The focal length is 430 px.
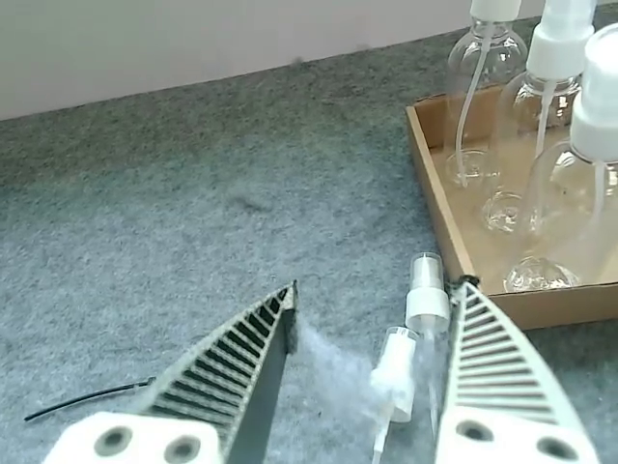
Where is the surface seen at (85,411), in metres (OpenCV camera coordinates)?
(-0.124, 0.100, 0.244)

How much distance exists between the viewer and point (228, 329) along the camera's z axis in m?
0.107

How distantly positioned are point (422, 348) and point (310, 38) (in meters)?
0.316

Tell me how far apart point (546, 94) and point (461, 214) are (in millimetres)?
99

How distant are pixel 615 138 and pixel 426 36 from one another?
31.5 centimetres

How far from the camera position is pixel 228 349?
3.97 inches

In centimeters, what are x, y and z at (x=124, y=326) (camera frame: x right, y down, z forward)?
(-11.6, 6.0, 27.6)

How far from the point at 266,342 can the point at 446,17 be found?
39.8 centimetres

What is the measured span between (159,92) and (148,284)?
9.51 inches

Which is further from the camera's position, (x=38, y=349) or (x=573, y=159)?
(x=38, y=349)

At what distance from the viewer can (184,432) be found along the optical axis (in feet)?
0.243

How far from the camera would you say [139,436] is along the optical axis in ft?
0.240

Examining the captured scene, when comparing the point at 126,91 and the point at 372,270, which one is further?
the point at 126,91

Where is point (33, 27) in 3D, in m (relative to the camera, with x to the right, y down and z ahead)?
(-0.257, -0.191, 0.407)

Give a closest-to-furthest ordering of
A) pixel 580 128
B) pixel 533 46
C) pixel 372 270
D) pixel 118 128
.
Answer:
pixel 580 128, pixel 533 46, pixel 372 270, pixel 118 128

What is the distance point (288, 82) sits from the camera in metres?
0.416

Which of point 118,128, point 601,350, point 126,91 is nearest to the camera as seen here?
point 601,350

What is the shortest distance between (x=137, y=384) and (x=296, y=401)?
9.4 cm

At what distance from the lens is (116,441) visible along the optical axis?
73 millimetres

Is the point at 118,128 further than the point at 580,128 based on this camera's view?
Yes

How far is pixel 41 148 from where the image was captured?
0.426m

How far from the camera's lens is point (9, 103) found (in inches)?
18.27

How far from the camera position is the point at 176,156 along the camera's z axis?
37.7 centimetres
